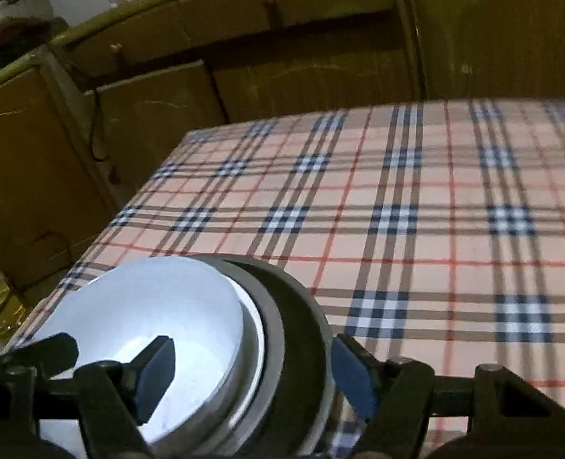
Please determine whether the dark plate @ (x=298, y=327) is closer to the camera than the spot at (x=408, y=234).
yes
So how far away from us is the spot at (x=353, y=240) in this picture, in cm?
33.5 centimetres
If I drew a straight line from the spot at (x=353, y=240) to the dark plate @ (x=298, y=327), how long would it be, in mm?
113 millimetres
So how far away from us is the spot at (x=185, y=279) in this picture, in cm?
23.2 centimetres
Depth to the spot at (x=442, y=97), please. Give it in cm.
62.9 centimetres
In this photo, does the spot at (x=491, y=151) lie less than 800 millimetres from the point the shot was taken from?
yes
